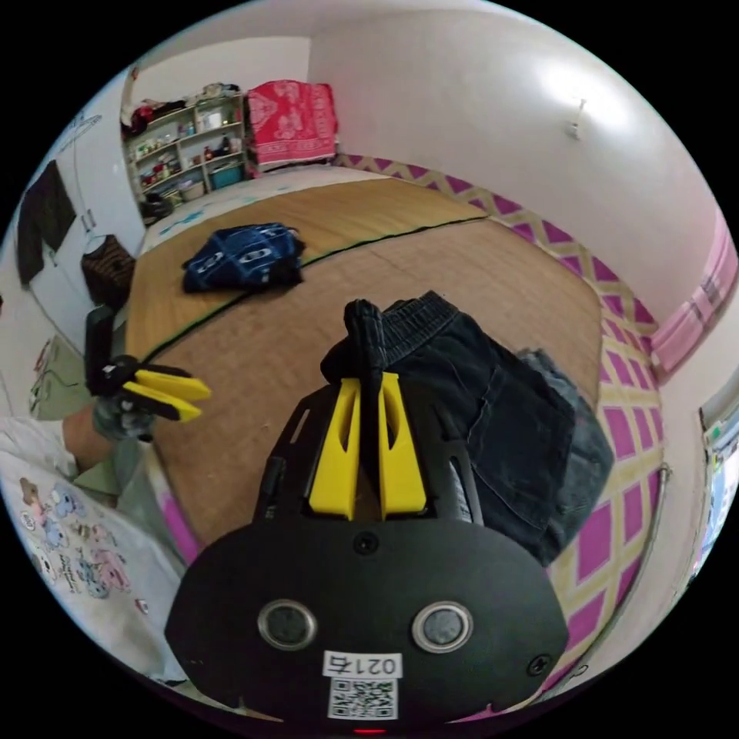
For point (251,232) versus point (516,252), the deeper object is point (516,252).
The distance from the camera to point (242,422) is 337mm.
Comparing point (458,215) with point (392,295), the nearer to the camera is point (392,295).
